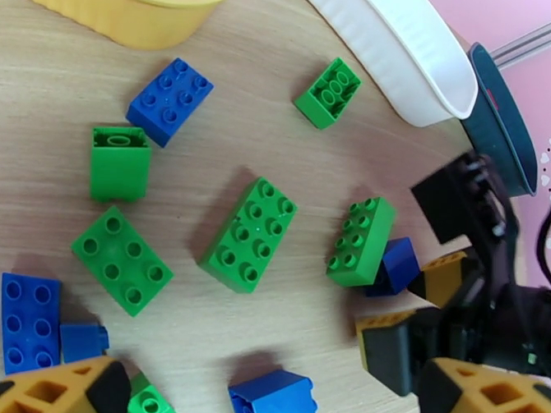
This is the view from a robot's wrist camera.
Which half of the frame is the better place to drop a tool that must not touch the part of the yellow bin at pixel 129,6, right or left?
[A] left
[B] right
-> [B] right
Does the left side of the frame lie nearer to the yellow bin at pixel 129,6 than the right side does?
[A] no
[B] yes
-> [B] yes
